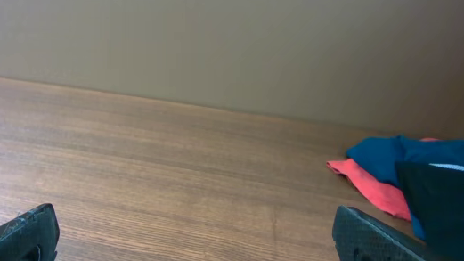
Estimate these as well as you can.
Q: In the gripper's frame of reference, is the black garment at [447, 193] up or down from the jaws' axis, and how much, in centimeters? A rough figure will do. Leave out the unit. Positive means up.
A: -16
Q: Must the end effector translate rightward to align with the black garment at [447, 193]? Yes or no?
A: Yes
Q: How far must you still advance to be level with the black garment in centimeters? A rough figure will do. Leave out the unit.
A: 21
